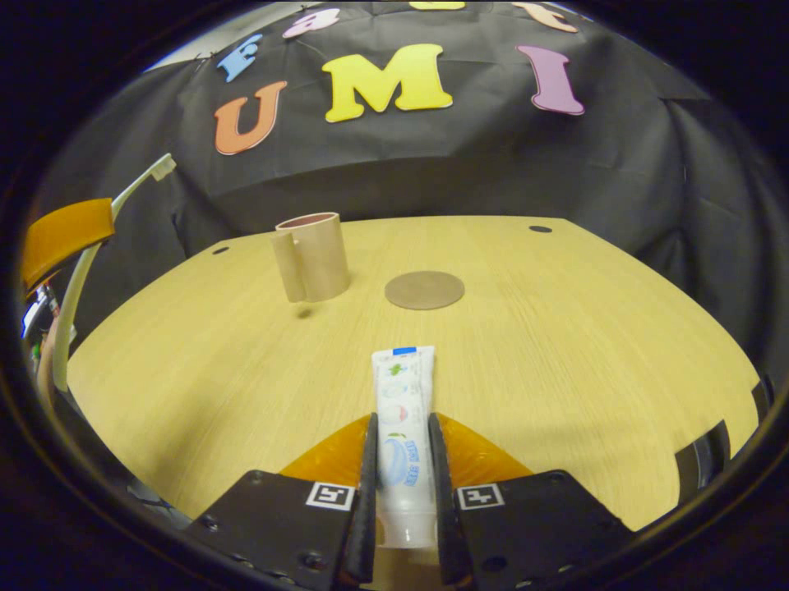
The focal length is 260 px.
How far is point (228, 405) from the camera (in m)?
0.17
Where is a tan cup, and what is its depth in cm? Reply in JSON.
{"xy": [306, 240], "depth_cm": 27.3}
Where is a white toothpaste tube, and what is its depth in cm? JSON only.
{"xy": [405, 419], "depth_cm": 12.7}
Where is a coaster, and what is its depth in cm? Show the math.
Position in the image: (424, 290)
Opposite edges: (385, 292), (463, 287)
Size in the image = sqrt((463 - 385)^2 + (292 - 287)^2) = 78 px
Physical size ≈ 9.5 cm
Depth = focal length * physical size / size in the image = 260 * 9.5 / 78 = 31.7 cm
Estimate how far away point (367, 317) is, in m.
0.28
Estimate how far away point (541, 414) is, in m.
0.15
